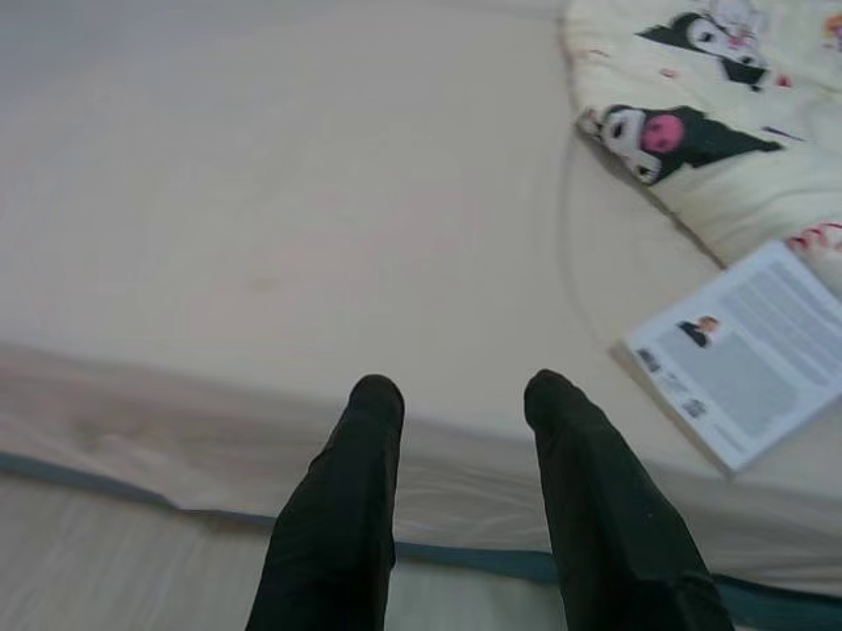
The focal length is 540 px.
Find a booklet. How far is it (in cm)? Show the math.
Location: (749, 354)
Edges: (704, 287), (804, 422)
Span in pixels = sqrt((804 - 704)^2 + (422 - 287)^2) = 168 px
Physical span: about 13.9 cm
Distance = focal length * physical span / span in pixels = 540 * 13.9 / 168 = 44.7 cm
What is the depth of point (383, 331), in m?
0.495
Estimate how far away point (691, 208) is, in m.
0.574
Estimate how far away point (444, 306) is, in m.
0.515
